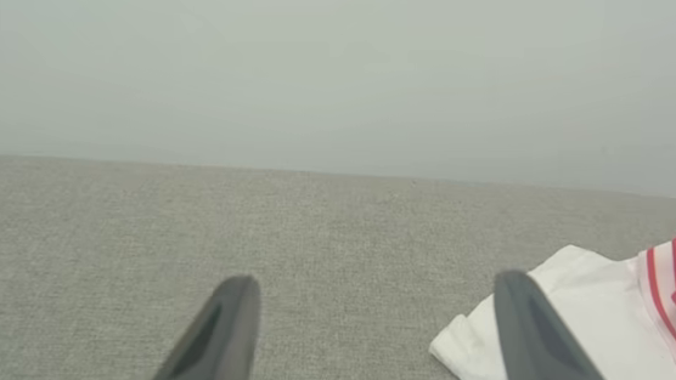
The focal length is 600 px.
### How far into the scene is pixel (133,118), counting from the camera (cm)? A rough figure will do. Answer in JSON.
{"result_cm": 62}

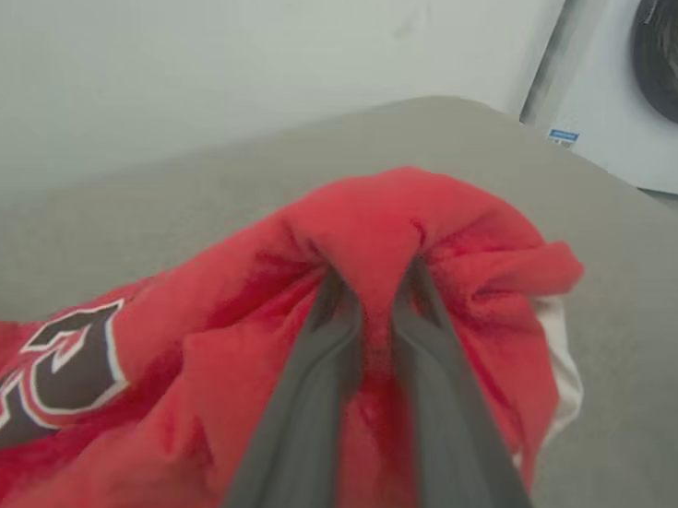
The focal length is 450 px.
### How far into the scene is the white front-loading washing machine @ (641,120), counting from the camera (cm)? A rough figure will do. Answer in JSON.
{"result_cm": 91}

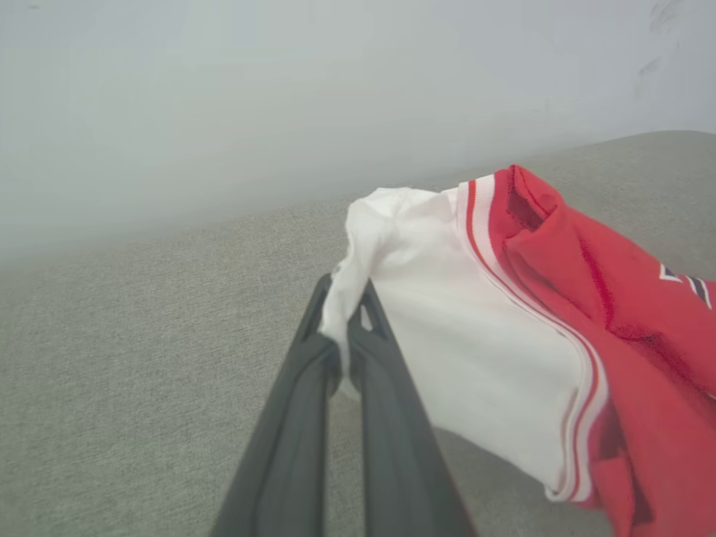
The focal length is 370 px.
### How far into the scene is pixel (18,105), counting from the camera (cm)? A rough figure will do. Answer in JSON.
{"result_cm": 35}

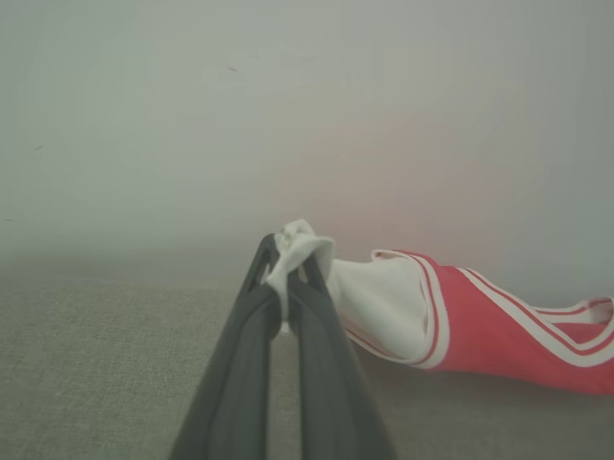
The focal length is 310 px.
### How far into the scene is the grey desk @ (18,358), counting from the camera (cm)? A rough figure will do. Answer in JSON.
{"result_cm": 20}

